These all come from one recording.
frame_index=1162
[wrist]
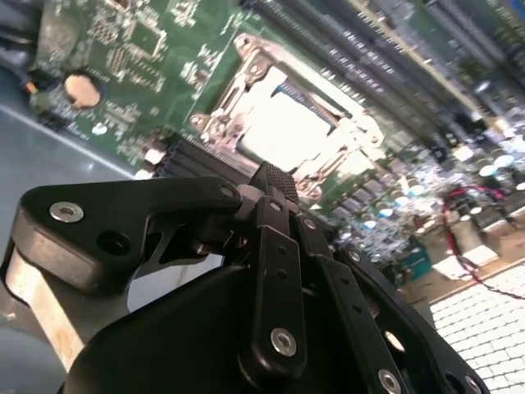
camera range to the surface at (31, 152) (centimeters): 19.8
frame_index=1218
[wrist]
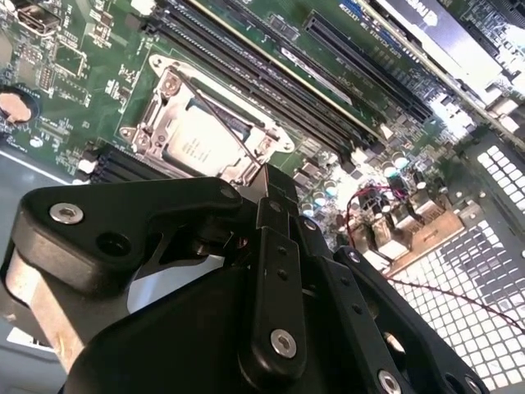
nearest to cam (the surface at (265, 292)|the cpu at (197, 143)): surface at (265, 292)
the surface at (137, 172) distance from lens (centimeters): 23.6
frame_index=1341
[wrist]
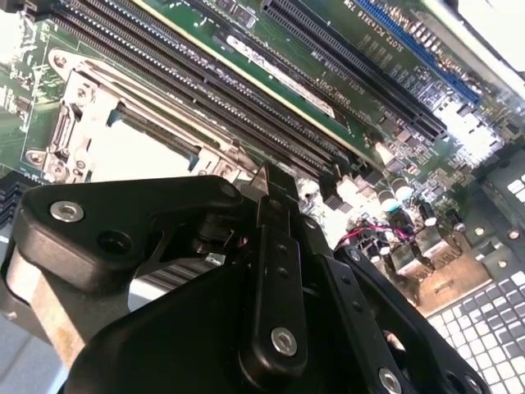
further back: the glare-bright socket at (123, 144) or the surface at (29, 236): glare-bright socket at (123, 144)
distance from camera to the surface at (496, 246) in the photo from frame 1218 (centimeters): 18.5
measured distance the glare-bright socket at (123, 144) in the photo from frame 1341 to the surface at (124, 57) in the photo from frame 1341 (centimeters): 3.8
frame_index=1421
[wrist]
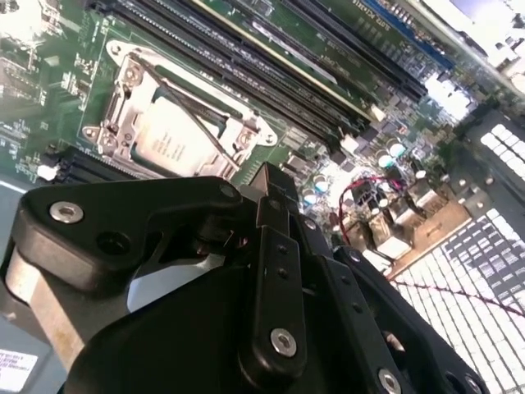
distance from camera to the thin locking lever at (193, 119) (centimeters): 18.1
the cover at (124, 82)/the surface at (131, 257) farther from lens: cover at (124, 82)
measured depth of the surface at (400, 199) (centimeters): 21.4
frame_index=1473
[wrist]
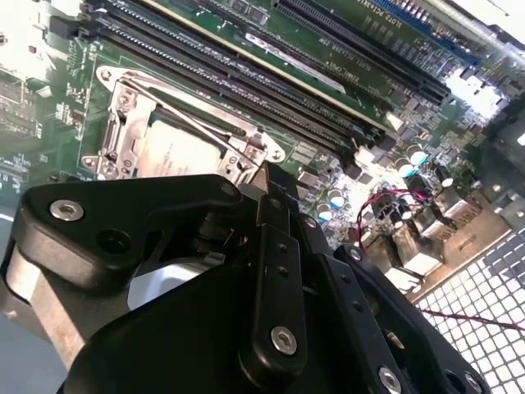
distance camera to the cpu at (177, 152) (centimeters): 17.3
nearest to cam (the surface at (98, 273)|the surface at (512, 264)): surface at (98, 273)
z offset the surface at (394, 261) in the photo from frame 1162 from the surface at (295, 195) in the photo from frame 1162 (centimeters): 12.6
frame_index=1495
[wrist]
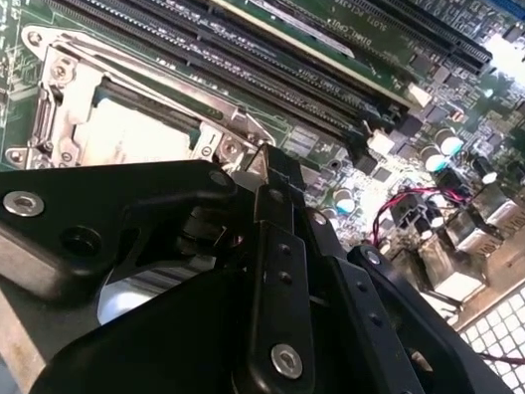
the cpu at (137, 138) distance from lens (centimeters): 15.6
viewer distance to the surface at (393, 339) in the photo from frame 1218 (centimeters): 9.1
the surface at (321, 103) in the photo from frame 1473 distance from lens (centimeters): 15.7
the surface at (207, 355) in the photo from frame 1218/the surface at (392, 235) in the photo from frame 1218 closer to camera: surface at (207, 355) in the photo from frame 1218
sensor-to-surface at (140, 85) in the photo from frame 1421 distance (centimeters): 17.1
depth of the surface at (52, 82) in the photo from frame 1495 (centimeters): 14.5
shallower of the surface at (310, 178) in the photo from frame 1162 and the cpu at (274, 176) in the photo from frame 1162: cpu at (274, 176) in the photo from frame 1162
